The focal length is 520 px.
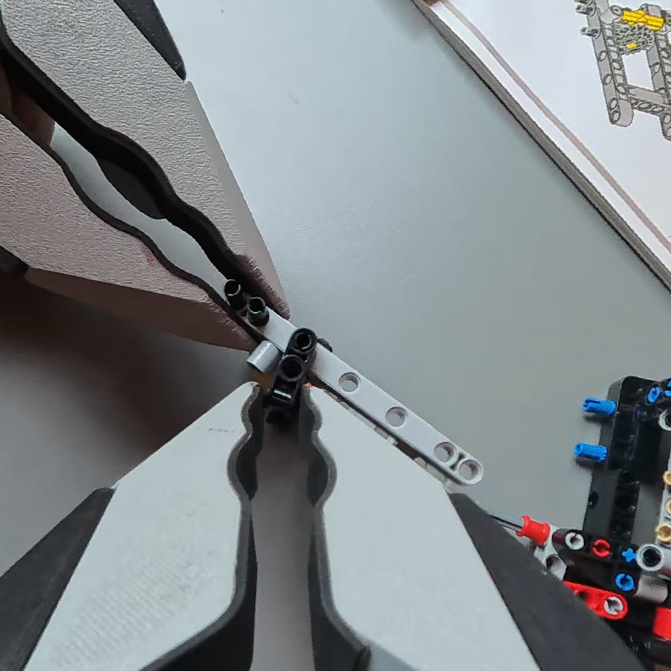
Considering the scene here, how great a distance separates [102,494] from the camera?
8.7cm

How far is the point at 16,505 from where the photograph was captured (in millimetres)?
180

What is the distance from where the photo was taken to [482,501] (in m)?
0.183

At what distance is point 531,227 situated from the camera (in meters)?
0.213

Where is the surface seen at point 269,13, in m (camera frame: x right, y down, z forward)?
(-0.028, -0.123, 0.239)

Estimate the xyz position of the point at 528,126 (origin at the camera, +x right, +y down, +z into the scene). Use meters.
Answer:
(0.070, -0.073, 0.224)

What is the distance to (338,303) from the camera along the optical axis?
204mm

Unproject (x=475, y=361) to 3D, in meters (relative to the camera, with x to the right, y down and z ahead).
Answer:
(0.050, 0.012, 0.198)

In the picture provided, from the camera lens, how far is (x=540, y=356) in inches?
7.82

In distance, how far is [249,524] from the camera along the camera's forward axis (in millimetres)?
84

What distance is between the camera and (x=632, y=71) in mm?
225

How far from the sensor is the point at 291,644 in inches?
6.58

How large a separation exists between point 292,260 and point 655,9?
0.159m
